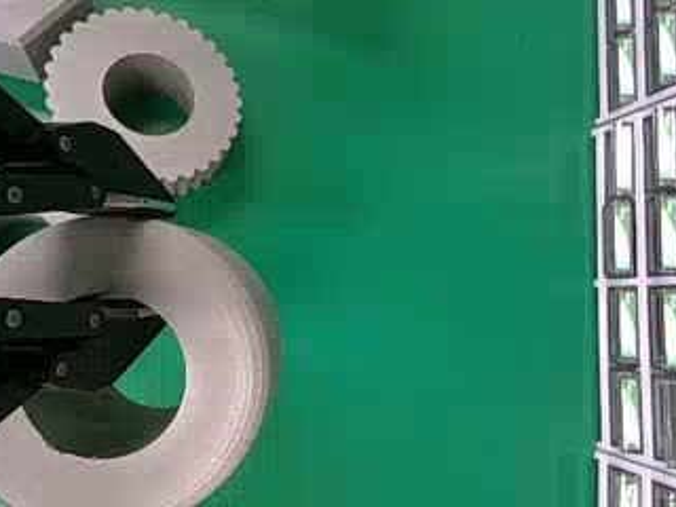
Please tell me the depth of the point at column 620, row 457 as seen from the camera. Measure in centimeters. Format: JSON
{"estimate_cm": 41}
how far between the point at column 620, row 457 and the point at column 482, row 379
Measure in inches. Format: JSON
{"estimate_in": 6}
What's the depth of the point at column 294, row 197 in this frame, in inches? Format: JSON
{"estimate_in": 14}
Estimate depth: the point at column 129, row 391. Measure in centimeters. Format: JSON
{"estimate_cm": 31}
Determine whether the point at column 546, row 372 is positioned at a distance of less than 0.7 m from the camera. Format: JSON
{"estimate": true}
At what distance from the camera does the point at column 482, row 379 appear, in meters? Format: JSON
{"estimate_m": 0.40}
